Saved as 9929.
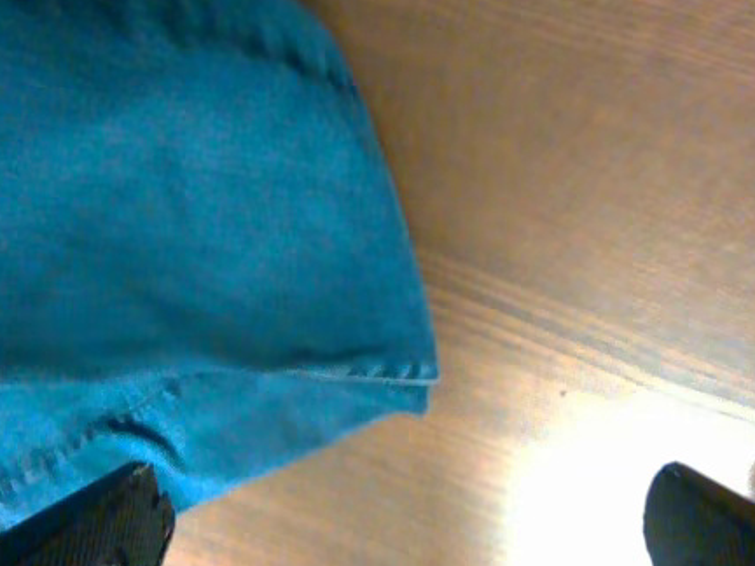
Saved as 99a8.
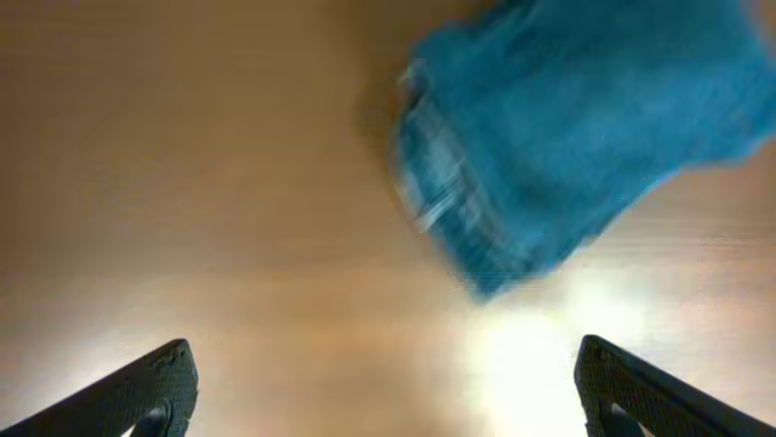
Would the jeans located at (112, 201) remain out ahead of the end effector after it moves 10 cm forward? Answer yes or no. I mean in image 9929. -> yes
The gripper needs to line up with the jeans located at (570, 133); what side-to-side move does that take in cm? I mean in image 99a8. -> 12.8 cm to the right
